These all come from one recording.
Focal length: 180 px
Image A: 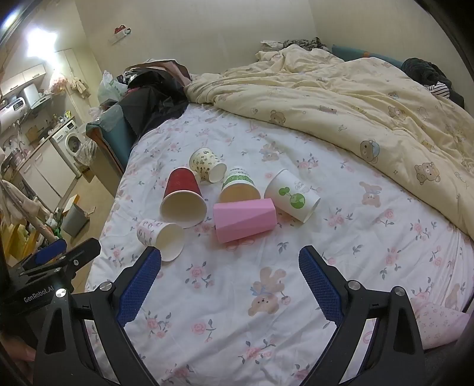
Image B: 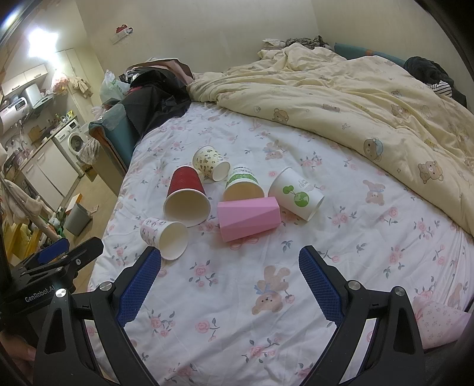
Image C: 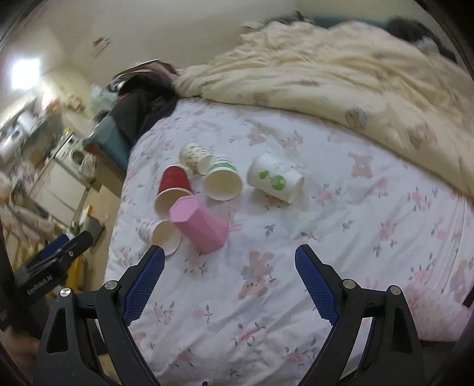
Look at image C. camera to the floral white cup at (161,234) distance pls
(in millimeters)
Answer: approximately 323 mm
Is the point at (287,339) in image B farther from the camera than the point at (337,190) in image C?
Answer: no
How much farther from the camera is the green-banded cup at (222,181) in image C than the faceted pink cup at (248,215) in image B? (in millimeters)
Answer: 61 mm
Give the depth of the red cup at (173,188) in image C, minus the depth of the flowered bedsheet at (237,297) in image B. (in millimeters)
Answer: 89 mm
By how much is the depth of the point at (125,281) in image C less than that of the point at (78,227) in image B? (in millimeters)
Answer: 1114 mm
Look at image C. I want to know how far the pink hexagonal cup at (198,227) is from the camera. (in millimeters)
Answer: approximately 267 mm
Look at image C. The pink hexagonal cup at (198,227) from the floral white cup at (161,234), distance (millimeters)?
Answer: approximately 103 mm
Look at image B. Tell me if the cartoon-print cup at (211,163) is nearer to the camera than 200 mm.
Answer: no
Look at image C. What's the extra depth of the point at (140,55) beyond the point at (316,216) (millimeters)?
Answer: approximately 823 mm
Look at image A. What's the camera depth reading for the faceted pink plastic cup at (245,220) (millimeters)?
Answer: approximately 278 mm
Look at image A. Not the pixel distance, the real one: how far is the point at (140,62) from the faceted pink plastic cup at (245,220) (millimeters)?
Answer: approximately 1701 mm
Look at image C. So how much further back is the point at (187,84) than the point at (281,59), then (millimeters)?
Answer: approximately 212 mm
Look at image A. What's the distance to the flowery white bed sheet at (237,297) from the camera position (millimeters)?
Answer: approximately 239 mm
